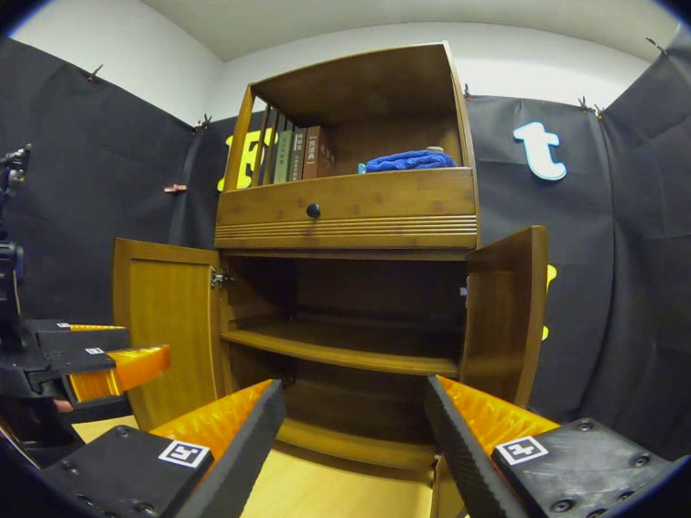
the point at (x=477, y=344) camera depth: 0.31 m
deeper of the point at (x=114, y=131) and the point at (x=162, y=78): the point at (x=162, y=78)
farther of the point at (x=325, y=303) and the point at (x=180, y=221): the point at (x=180, y=221)
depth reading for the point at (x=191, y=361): 0.52 m
